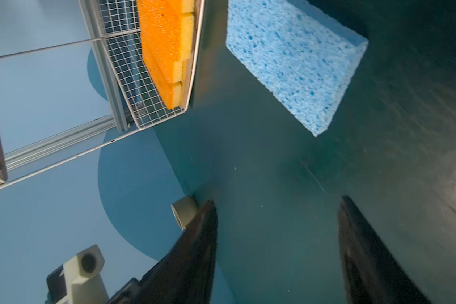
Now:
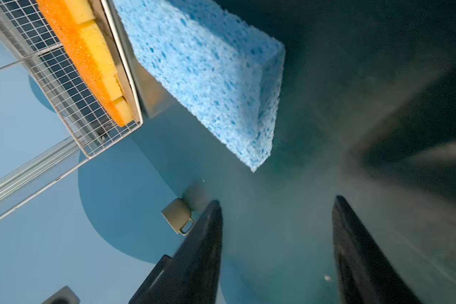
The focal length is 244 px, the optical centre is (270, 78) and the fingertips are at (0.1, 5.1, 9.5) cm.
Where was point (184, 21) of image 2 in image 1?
[300, 16]
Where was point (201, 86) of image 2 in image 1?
[291, 65]
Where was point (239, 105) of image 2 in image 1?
[325, 78]
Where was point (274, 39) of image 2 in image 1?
[361, 35]
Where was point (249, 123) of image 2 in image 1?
[329, 92]
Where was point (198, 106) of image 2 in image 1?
[279, 83]
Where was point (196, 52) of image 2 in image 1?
[300, 38]
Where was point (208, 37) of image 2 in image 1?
[318, 28]
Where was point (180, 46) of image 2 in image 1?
[285, 34]
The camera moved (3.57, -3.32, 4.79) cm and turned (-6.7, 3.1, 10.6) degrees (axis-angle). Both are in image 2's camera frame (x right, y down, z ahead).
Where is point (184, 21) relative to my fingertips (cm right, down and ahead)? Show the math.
Match in image 1: (300, 16)
Lens distortion: small
Without the rotation = (300, 16) rotated by (6.7, -3.1, -10.6) degrees = (273, -18)
Parallax in x = 273 - 184 = 89 px
Pixels from centre = 273 - 270 = 3 px
Depth = (focal length * move right - pixels from centre * move ahead) / parallax = (244 * 3.57 - 3 * 4.79) / 89 = (871.08 - 14.37) / 89 = 856.71 / 89 = 9.6 cm
Right of the camera = (x - centre x) * depth / focal length = (184 - 270) * 9.6 / 244 = -3.4 cm
Down from the camera = (y - centre y) * depth / focal length = (21 - 78) * 9.6 / 244 = -2.2 cm
Offset = (right, down, depth) - fingertips = (-3.4, -2.2, 9.6) - (0.1, 5.1, 9.5) = (-3.5, -7.3, 0.1) cm
Between the fingers? no
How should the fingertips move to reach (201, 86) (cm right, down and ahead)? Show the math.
Match in image 1: (291, 65)
Lens distortion: small
Without the rotation = (291, 65) rotated by (6.7, -3.1, -10.6) degrees = (273, 34)
Parallax in x = 273 - 201 = 72 px
Pixels from centre = 273 - 270 = 3 px
Depth = (focal length * move right - pixels from centre * move ahead) / parallax = (244 * 3.57 - 3 * 4.79) / 72 = (871.08 - 14.37) / 72 = 856.71 / 72 = 11.9 cm
Right of the camera = (x - centre x) * depth / focal length = (201 - 270) * 11.9 / 244 = -3.4 cm
Down from the camera = (y - centre y) * depth / focal length = (86 - 78) * 11.9 / 244 = 0.4 cm
Offset = (right, down, depth) - fingertips = (-3.4, 0.4, 11.9) - (0.1, 5.1, 9.5) = (-3.5, -4.7, 2.4) cm
Between the fingers? no
